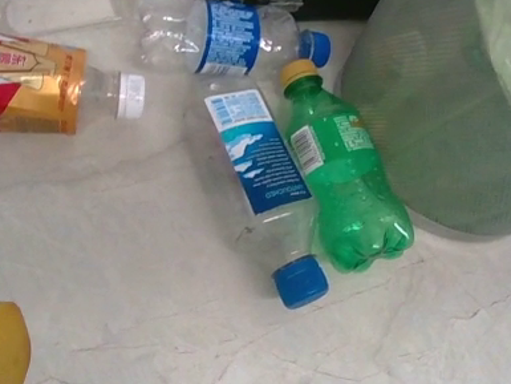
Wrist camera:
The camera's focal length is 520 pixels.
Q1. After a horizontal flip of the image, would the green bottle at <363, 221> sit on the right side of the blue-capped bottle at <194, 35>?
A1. No.

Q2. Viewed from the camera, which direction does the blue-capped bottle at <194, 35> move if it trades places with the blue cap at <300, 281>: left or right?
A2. Right.

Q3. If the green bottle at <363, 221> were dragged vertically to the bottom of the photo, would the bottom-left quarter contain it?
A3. No.

